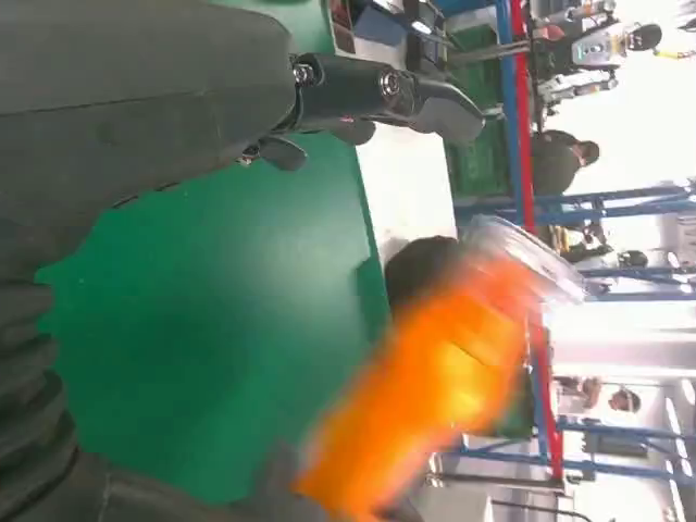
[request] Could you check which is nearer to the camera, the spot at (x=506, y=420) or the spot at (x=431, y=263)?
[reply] The spot at (x=431, y=263).
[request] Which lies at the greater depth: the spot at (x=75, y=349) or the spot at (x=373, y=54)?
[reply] The spot at (x=373, y=54).
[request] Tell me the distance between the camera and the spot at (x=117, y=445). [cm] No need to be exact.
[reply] 36 centimetres.
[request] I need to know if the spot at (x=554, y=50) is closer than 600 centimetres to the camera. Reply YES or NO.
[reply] YES.
